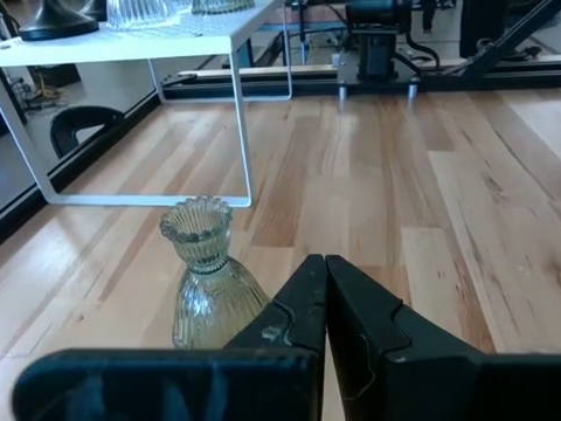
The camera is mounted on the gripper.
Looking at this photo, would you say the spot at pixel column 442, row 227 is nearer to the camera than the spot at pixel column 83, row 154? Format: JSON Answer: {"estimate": true}
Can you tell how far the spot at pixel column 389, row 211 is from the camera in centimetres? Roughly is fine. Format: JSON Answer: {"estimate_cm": 35}
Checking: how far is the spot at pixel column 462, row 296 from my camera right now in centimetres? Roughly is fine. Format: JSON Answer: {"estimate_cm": 26}
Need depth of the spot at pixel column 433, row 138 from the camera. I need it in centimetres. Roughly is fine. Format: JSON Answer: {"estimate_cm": 46}
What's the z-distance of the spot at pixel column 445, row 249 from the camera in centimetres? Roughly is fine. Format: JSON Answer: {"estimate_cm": 30}
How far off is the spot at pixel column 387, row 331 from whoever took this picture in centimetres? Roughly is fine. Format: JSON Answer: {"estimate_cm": 6}
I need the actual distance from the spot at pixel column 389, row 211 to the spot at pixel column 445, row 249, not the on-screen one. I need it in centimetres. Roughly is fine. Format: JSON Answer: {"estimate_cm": 7}
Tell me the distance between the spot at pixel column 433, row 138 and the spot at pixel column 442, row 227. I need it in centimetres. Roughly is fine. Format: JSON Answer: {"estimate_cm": 18}
